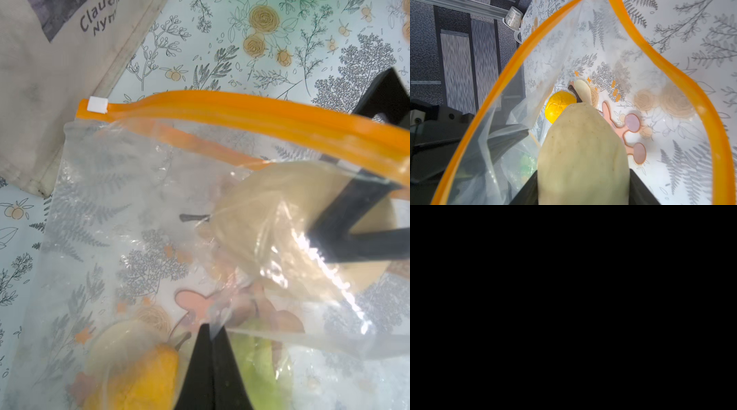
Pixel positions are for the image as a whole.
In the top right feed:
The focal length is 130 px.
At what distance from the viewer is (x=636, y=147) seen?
188 millimetres

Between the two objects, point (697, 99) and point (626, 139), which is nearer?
point (697, 99)

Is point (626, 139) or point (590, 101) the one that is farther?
point (590, 101)

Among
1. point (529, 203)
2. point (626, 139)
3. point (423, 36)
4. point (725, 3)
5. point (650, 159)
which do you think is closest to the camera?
point (529, 203)

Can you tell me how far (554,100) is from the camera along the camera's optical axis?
260mm

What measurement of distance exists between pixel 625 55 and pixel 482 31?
0.644 meters

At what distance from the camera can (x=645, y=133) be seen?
0.176 m

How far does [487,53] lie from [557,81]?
424mm

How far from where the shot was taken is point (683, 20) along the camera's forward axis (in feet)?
0.432

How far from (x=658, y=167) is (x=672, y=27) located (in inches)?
6.16

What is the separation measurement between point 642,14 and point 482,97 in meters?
0.641

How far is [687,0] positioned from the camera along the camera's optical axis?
0.420 feet

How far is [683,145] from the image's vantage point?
0.141 m

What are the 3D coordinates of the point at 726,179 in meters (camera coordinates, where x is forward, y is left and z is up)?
(0.114, -0.140, -0.065)

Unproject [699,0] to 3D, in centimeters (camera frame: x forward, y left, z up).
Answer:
(12.1, -12.2, 9.2)

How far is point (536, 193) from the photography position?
82 mm

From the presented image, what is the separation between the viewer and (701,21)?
4.73 inches
